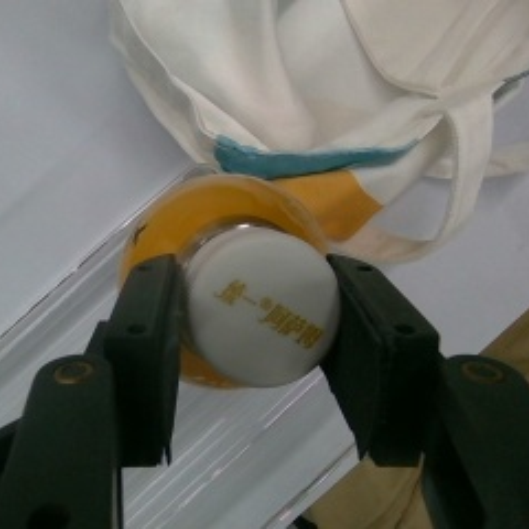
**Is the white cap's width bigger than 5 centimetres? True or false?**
False

